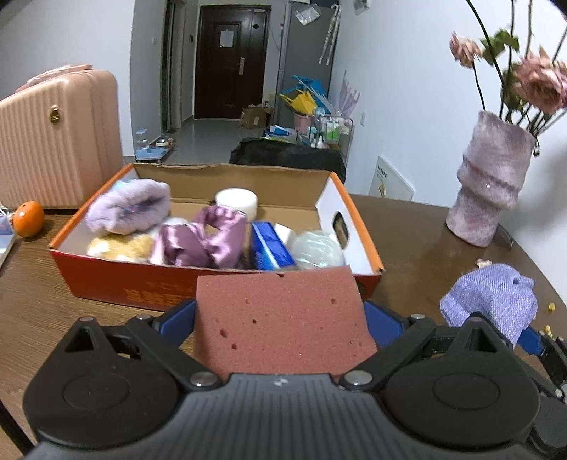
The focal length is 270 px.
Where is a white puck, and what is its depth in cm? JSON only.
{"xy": [235, 199], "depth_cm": 37.1}
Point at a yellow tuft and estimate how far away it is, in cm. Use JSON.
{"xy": [120, 247], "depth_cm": 22.3}
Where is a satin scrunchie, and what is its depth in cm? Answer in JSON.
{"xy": [201, 243], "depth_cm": 22.1}
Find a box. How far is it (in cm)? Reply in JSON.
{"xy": [136, 285], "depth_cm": 21.1}
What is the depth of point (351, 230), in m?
0.295
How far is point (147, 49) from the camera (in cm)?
201.5
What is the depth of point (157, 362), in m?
0.065
